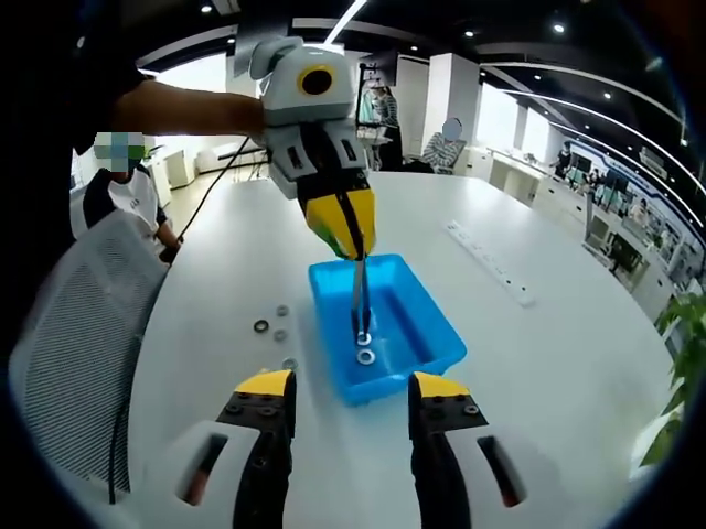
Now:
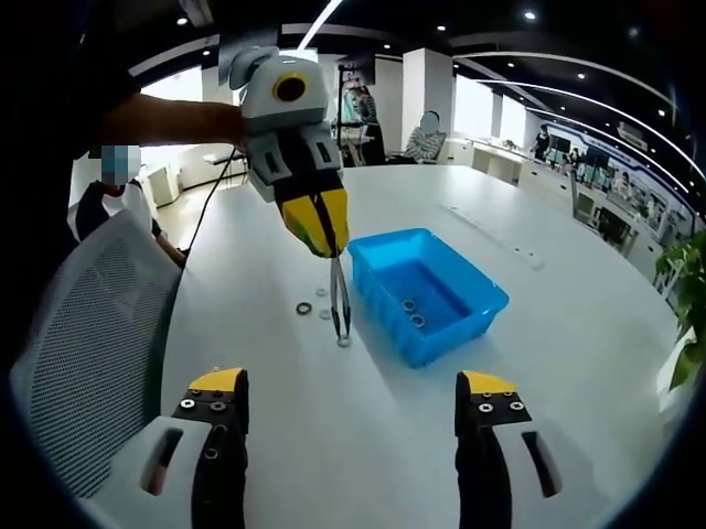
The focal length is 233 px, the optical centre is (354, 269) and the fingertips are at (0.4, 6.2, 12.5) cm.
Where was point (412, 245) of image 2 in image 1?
[382, 271]
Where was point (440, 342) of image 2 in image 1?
[386, 384]
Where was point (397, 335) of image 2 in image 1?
[339, 370]
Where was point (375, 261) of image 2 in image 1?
[330, 286]
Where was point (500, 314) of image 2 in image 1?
[457, 366]
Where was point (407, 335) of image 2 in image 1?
[349, 372]
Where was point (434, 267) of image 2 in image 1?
[403, 298]
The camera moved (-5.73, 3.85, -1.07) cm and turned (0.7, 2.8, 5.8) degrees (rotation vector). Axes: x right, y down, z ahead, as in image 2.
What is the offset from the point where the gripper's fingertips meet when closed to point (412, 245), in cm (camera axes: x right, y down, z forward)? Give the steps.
Match in image 1: (382, 271)
Lens distortion: small
Without the rotation = (382, 271) rotated by (-0.7, -2.8, -5.8) degrees = (371, 272)
Disparity in x = 371 - 412 = -41 px
Pixels from centre = 371 - 354 = 17 px
Depth = (focal length * move right - pixels from centre * move ahead) / disparity = (233 * (-5.73) - 17 * (-1.07)) / (-41) = (-1335.09 - (-18.19)) / (-41) = -1316.9 / (-41) = 32.1 cm
Right of the camera = (x - centre x) * depth / focal length = (412 - 354) * 32.1 / 233 = 8.0 cm
Down from the camera = (y - centre y) * depth / focal length = (245 - 269) * 32.1 / 233 = -3.3 cm
Offset = (right, down, depth) - fingertips = (8.0, -3.3, 32.1) - (0.4, 6.2, 12.5) = (7.6, -9.5, 19.6) cm
Between the fingers? no
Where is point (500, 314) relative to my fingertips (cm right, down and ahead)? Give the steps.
Match in image 1: (457, 366)
Lens distortion: too large to triangulate
Depth ≈ 25.3 cm
Right of the camera ≈ 18.6 cm
Down from the camera ≈ 5.8 cm
Offset = (right, down, depth) - fingertips = (18.6, 5.8, 25.3) - (0.4, 6.2, 12.5) = (18.2, -0.4, 12.8) cm
Between the fingers? no
